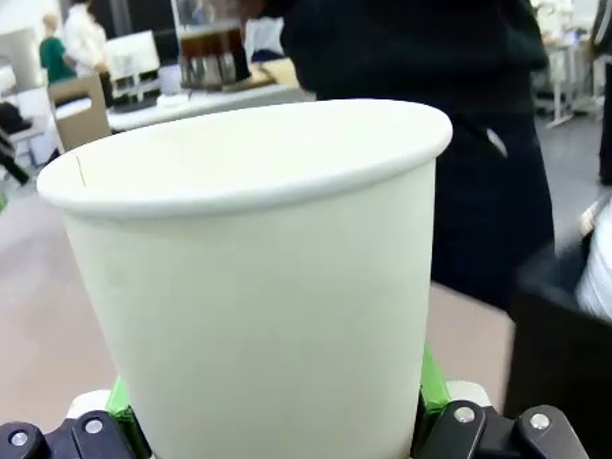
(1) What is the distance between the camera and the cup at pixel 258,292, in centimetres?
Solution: 7.3 cm.
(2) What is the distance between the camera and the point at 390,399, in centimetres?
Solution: 9.5 cm.
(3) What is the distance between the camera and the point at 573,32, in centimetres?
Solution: 456.4 cm.
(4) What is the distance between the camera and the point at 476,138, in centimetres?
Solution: 52.9 cm.
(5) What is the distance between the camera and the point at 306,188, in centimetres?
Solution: 6.7 cm.
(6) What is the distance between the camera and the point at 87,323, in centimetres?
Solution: 46.1 cm.
